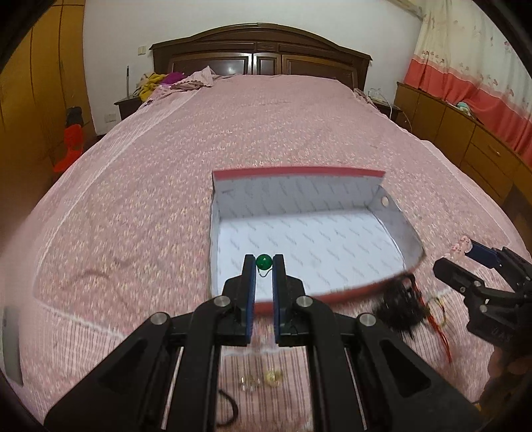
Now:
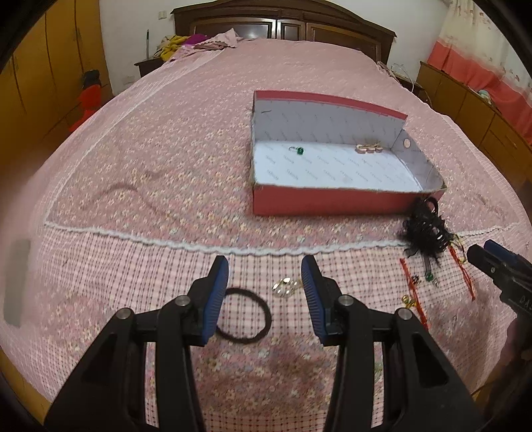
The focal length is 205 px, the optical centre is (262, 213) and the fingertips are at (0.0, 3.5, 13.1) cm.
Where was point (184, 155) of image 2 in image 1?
[149, 242]
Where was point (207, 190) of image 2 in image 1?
[173, 287]
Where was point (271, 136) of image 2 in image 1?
[236, 213]
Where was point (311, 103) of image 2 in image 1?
[276, 177]
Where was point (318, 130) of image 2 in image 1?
[286, 201]
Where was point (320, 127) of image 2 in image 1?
[288, 198]
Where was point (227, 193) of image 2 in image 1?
[191, 291]
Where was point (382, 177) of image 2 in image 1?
[356, 249]
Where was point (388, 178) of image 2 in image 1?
[363, 249]
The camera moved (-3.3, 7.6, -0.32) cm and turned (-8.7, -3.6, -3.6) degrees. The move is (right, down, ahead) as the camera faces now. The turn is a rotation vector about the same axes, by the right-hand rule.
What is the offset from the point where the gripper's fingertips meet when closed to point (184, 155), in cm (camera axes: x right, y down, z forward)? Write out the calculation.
In image 1: (149, 242)
Lens distortion: too large to triangulate
Depth ≈ 28.5 cm
Right of the camera ≈ -11.9 cm
Down from the camera ≈ -8.7 cm
From the fingertips = (right, down, depth) − fingertips = (-11.9, -8.7, 28.5) − (0.0, 3.5, 13.1) = (-11.9, -12.2, 15.4) cm
Would the fingertips close on that exact spot? no
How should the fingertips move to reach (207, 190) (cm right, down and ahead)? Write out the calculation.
In image 1: (173, 287)
Lens distortion: too large to triangulate
Depth ≈ 24.3 cm
Right of the camera ≈ -6.7 cm
Down from the camera ≈ -2.7 cm
From the fingertips = (right, down, depth) − fingertips = (-6.7, -2.7, 24.3) − (0.0, 3.5, 13.1) = (-6.7, -6.2, 11.2) cm
Would the fingertips close on that exact spot? no
